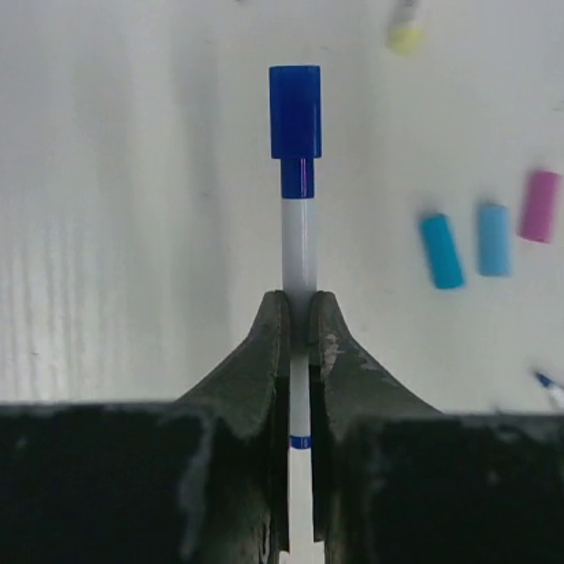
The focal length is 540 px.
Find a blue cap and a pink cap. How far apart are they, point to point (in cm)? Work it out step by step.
Blue cap: at (295, 85), depth: about 11.9 cm
Pink cap: at (541, 200), depth: about 23.2 cm
Difference across the image: about 10.5 cm
Depth difference = 23.2 - 11.9 = 11.3 cm
Straight-line distance = sqrt(difference across the image^2 + depth difference^2) = sqrt(10.5^2 + 11.3^2) = 15.4 cm
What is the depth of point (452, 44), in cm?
22.9
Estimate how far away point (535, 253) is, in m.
0.239
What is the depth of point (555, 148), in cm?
24.2
